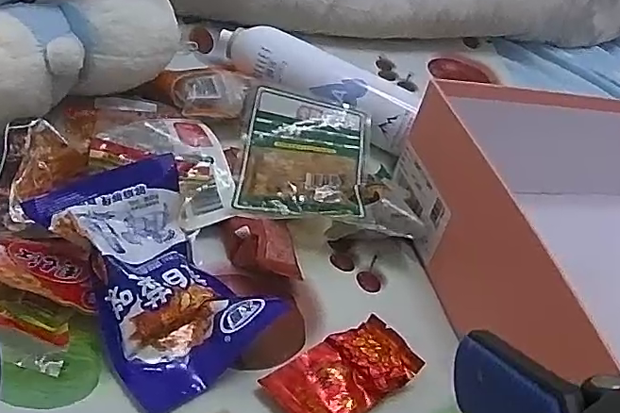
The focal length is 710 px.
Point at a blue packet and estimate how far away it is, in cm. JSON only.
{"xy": [170, 312], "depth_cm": 42.8}
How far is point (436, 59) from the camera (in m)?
0.80
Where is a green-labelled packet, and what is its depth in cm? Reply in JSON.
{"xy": [307, 152], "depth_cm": 58.2}
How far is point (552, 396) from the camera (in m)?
0.10
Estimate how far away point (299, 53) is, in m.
0.65
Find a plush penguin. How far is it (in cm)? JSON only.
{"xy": [61, 48], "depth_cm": 52.0}
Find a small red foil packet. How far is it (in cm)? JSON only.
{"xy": [344, 378], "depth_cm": 43.5}
